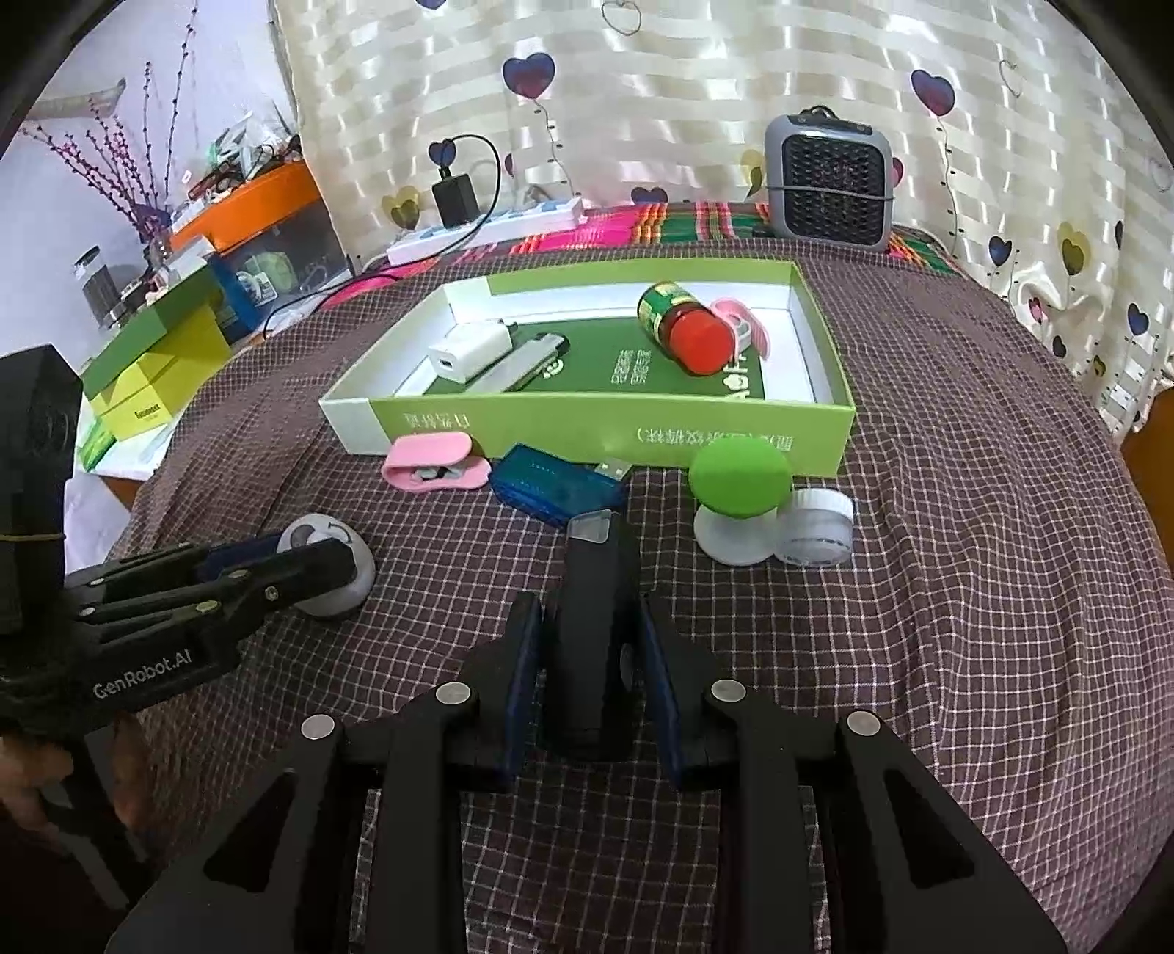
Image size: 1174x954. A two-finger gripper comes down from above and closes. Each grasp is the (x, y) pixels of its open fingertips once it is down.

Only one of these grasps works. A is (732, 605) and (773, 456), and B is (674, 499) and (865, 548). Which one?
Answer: B

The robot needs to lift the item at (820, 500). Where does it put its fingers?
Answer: [[653, 513], [875, 536]]

